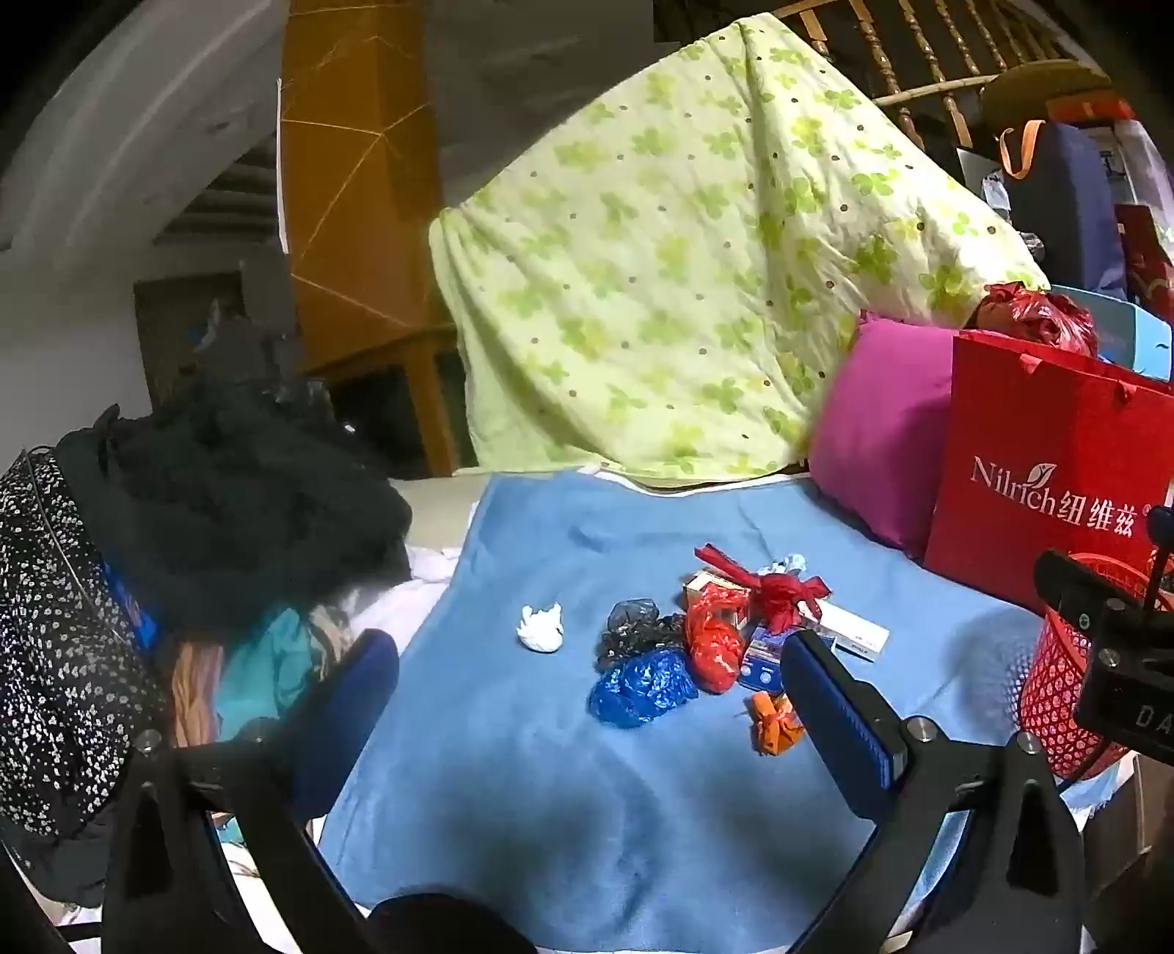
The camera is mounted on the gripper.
- Measure the red ribbon @ 771,588 to the red bag @ 714,646, straight line. No need to be exact.
- It's about 10 centimetres.
- Would you say the white tissue wad @ 541,628 is wider than 9 centimetres?
- no
- Of the white tissue wad @ 541,628 and the blue cloth @ 529,771, which sits deeper in the scene?
- The white tissue wad is farther.
